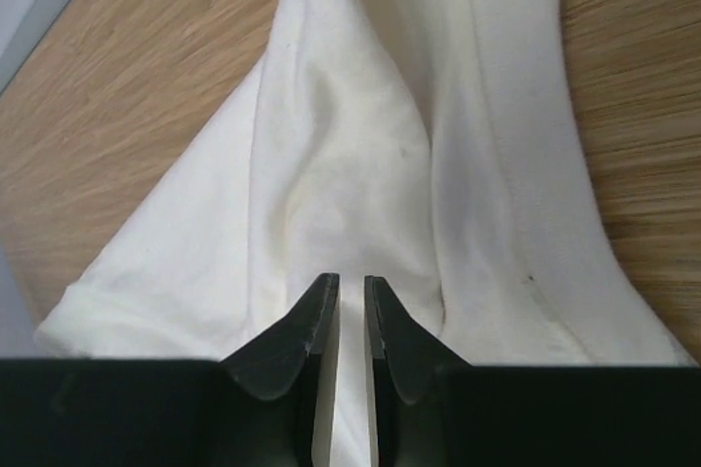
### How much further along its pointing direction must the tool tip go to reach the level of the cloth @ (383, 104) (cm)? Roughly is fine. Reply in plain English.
Still 4 cm.

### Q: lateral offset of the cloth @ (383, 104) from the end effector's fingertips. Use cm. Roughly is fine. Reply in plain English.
Should be 1 cm right.

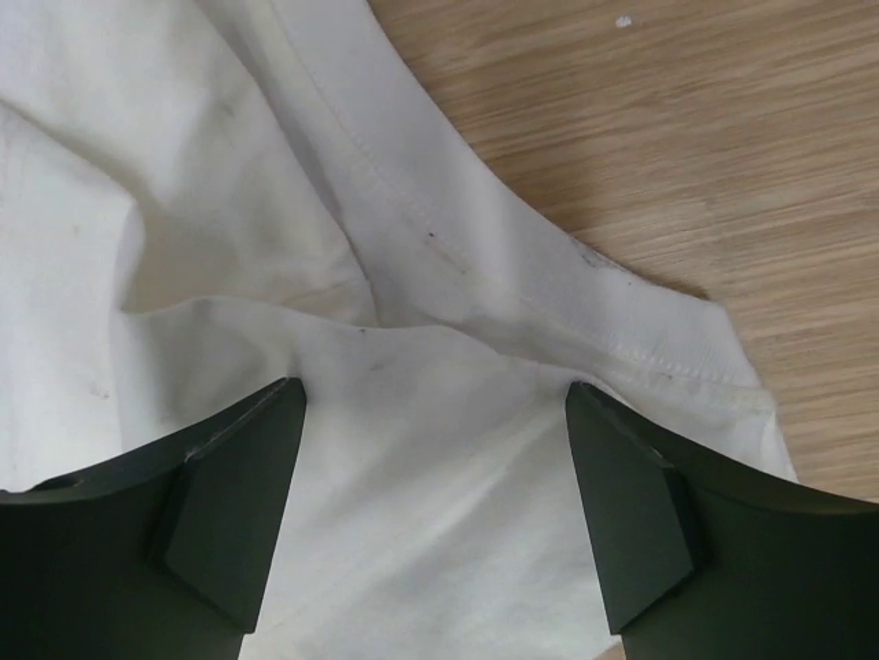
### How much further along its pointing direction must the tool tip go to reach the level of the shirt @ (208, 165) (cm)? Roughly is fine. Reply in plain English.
Still 4 cm.

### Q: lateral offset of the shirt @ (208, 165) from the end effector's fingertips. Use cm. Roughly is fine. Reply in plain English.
Should be 6 cm left.

